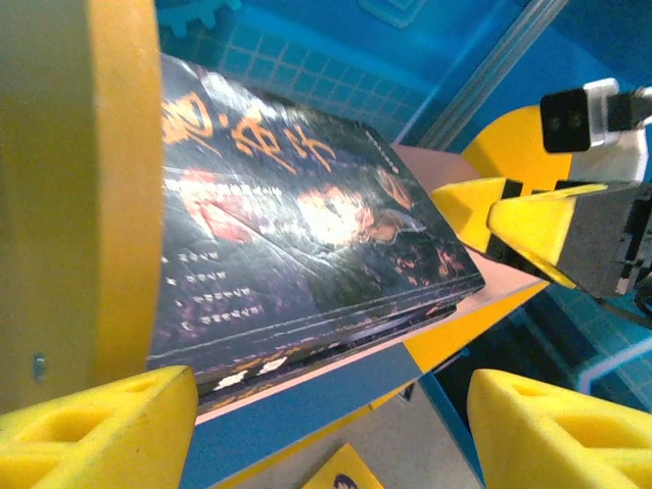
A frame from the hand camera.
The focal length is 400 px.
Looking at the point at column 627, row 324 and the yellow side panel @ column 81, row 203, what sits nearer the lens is the yellow side panel @ column 81, row 203.
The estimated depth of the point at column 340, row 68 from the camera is 598 mm.
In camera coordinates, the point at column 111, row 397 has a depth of 73 mm.
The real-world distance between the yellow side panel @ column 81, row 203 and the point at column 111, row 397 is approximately 39 mm.
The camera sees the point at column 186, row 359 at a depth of 121 mm.
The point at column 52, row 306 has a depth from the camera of 113 mm.
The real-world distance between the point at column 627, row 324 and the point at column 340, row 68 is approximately 584 mm.
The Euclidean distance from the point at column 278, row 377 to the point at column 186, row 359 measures 52 mm.
